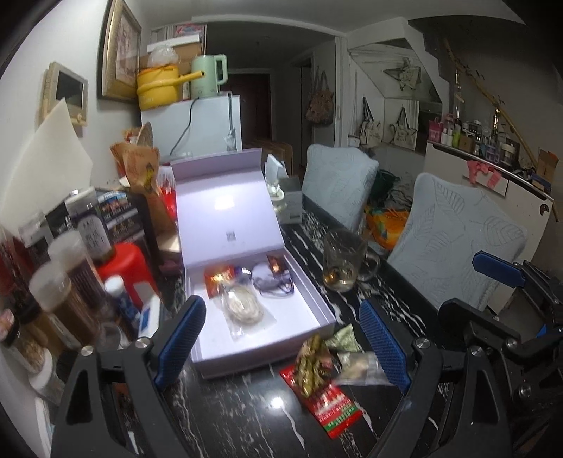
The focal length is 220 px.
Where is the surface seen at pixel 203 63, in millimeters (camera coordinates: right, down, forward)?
(-375, -855, 750)

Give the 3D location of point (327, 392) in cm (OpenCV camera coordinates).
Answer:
(6.6, 21.7, 24.2)

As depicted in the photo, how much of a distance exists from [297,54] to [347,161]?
2.493 m

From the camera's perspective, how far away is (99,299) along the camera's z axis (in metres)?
0.212

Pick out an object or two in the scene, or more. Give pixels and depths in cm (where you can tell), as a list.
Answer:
- grey drawstring pouch (271,282): 42.7 cm
- clear bag (243,306)
- dark marble table (246,415): 22.2 cm
- open lavender box (310,299): 38.6 cm

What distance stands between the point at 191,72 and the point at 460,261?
1409mm

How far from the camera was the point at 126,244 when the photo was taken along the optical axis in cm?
31.3

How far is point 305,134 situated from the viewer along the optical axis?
292.3 centimetres

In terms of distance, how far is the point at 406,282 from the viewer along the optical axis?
0.443m

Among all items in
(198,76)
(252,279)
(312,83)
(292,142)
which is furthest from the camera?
(292,142)

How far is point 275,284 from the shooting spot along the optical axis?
43.1cm

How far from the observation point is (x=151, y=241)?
0.414m

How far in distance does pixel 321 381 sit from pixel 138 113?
54.89 inches

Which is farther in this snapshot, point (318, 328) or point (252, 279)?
point (252, 279)

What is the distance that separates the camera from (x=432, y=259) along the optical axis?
56.5cm

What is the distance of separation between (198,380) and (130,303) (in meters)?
0.157

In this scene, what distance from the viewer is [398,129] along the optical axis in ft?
6.572

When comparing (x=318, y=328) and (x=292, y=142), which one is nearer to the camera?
(x=318, y=328)
